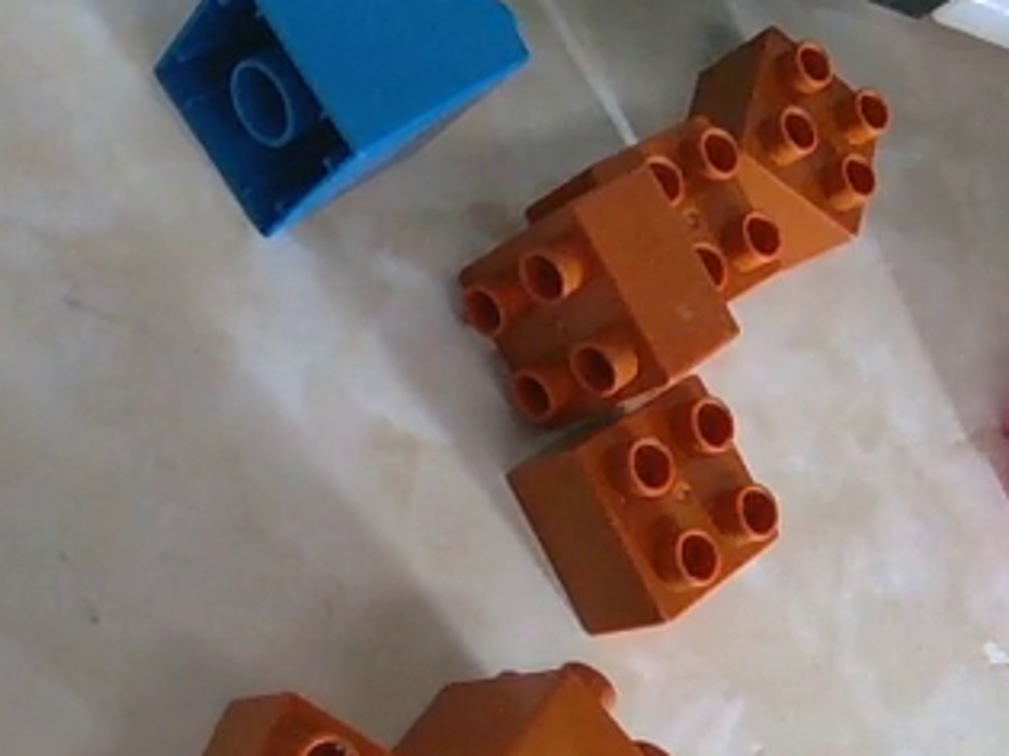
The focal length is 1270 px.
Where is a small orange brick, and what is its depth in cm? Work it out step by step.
Position in the image: (600, 305)
Opposite edges: (504, 358), (690, 250)
Size in pixels = √((690 − 504)² + (358 − 250)²) = 215 px
True size ≈ 3.4 cm
Depth = focal length × true size / size in pixels = 1270 × 3.4 / 215 = 20.1 cm
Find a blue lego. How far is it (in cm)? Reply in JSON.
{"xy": [337, 43], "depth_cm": 17.3}
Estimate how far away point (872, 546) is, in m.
0.251
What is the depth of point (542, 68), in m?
0.233
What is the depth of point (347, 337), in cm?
20.2
